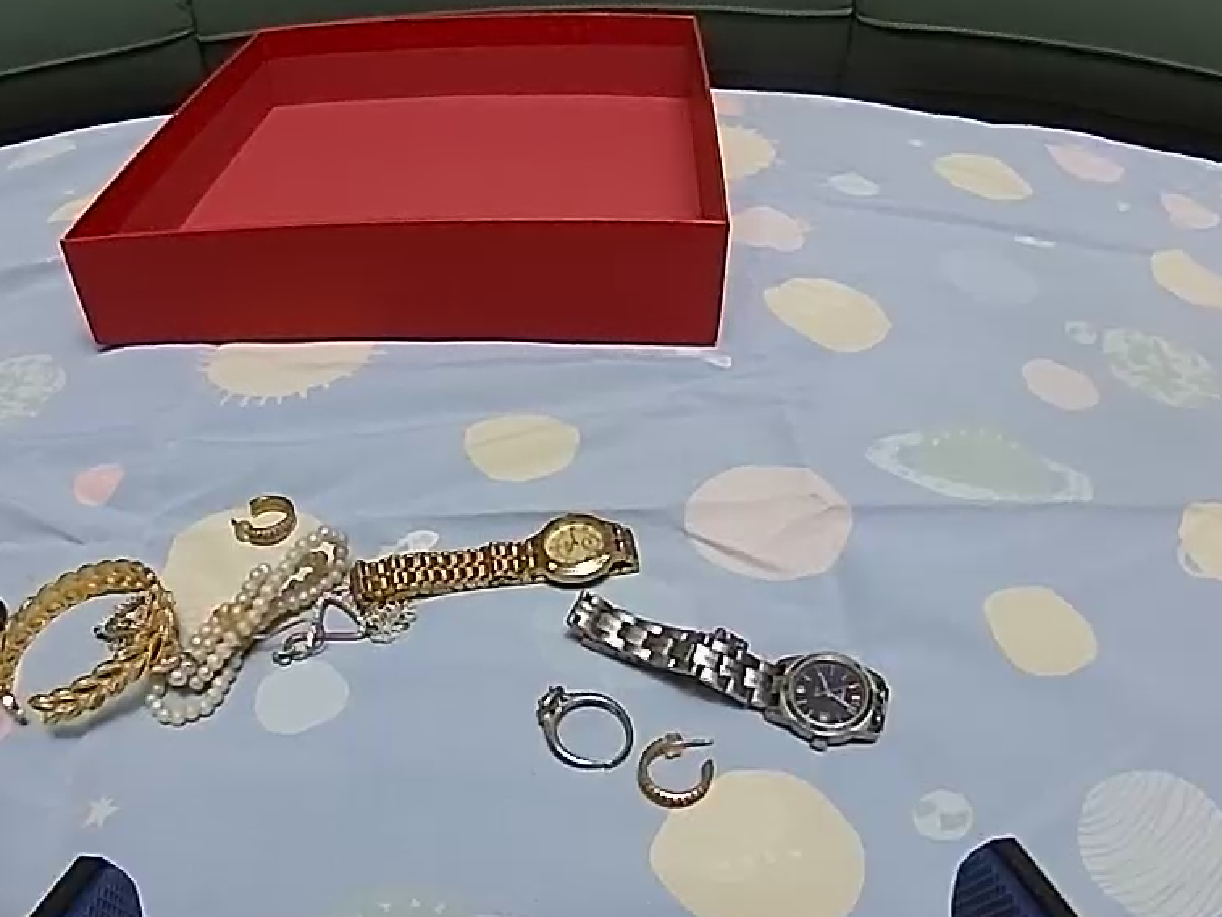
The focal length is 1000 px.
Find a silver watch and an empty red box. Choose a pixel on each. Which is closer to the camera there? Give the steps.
Silver watch: pixel (733, 672), depth ≈ 23.7 cm
Empty red box: pixel (402, 276), depth ≈ 32.5 cm
Comparison: 23.7 < 32.5
Answer: silver watch
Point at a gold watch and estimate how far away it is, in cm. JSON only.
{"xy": [499, 559], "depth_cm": 27.3}
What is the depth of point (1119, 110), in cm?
88.6
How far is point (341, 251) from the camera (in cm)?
31.9
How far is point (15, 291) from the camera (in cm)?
39.8
